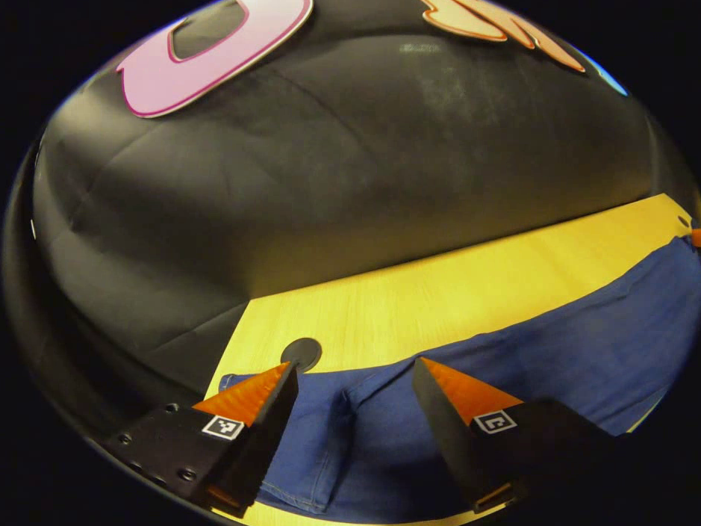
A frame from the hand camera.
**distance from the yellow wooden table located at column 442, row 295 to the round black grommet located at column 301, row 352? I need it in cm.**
~18.6 cm

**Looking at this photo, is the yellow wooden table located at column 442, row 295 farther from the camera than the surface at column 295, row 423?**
yes

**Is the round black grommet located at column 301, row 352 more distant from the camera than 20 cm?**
yes

